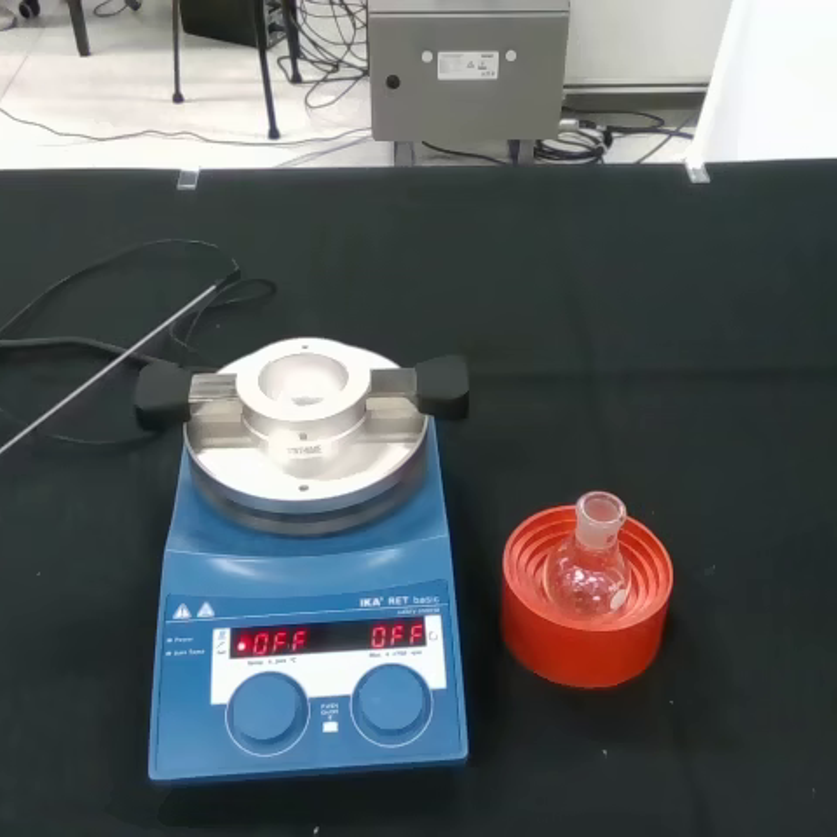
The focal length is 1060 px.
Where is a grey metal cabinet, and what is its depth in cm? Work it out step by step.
Pixel: (469, 65)
Opposite edges: (372, 71), (564, 71)
Apparent size = 564 - 372 = 192 px
True size ~ 42.3 cm
Depth = focal length * true size / apparent size = 1060 * 42.3 / 192 = 233.5 cm
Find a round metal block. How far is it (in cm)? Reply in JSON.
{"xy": [302, 426], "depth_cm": 58.6}
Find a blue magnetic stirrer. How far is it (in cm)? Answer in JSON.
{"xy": [309, 621], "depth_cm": 56.2}
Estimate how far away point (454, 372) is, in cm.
61.4
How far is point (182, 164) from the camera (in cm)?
261.0
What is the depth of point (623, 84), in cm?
279.7
